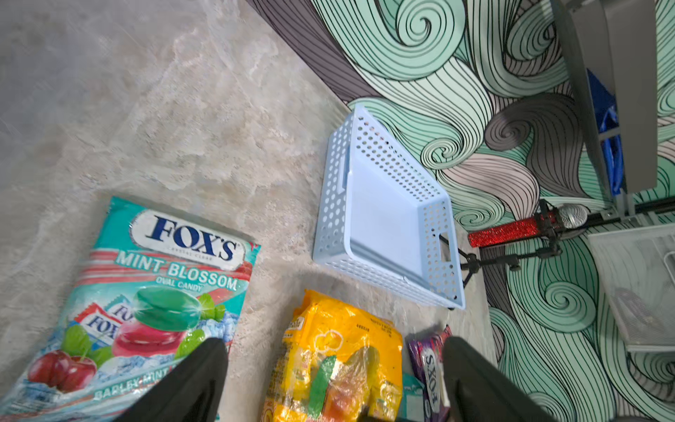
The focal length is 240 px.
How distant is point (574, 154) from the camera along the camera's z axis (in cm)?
58.9

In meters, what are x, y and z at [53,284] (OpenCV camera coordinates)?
(-0.208, 0.048, 0.176)

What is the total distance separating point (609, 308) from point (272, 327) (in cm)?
92.8

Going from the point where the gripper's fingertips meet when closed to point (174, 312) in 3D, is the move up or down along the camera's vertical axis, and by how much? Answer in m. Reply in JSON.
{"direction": "down", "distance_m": 0.027}

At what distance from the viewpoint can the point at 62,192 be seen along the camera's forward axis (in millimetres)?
191

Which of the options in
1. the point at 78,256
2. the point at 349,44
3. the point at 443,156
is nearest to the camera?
the point at 78,256

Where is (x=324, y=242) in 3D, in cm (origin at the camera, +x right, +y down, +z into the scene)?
(-1.3, 3.6, 32.5)

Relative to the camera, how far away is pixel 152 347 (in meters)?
0.184

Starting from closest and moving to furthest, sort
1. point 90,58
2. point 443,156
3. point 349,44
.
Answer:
point 90,58 → point 349,44 → point 443,156

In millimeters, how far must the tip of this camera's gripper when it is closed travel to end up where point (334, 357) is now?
194

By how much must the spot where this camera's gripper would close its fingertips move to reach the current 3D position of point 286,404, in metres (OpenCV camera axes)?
(-0.045, 0.119, 0.130)

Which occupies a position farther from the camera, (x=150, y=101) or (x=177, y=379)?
(x=150, y=101)

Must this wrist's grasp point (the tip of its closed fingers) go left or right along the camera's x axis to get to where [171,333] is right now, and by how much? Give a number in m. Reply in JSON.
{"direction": "left", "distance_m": 0.133}

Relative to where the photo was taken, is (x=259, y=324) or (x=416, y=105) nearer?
(x=259, y=324)

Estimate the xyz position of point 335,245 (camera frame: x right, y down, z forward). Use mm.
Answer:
(3, 37, 300)

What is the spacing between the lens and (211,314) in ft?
0.719

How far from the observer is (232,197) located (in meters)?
0.288

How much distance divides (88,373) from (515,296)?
3.409 ft

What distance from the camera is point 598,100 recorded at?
0.331 meters

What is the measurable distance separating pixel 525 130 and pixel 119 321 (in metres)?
0.774

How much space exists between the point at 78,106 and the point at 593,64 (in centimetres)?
57.7

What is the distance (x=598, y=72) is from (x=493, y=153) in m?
0.331

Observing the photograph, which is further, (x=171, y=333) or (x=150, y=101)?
(x=150, y=101)

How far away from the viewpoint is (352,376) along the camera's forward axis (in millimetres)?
267

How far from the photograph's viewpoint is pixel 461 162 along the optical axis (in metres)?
0.666

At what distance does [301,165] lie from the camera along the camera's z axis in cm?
38.0

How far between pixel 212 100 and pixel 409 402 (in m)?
0.509
